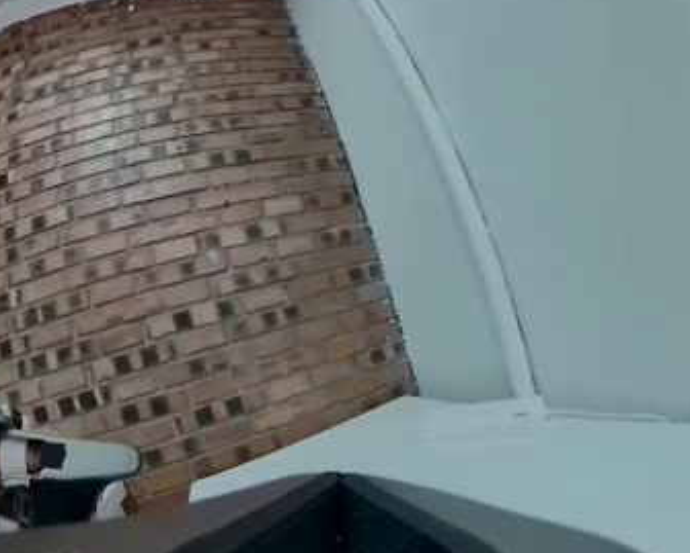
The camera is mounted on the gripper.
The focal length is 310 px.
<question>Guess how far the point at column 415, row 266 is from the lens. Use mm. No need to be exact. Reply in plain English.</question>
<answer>I'd estimate 756 millimetres.</answer>
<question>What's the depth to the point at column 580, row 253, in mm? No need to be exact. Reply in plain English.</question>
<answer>Looks like 385 millimetres.</answer>
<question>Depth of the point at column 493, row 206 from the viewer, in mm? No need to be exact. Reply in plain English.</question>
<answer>Close to 514 millimetres.</answer>
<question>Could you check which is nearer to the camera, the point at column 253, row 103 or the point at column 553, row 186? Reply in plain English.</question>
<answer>The point at column 553, row 186 sits closer.</answer>
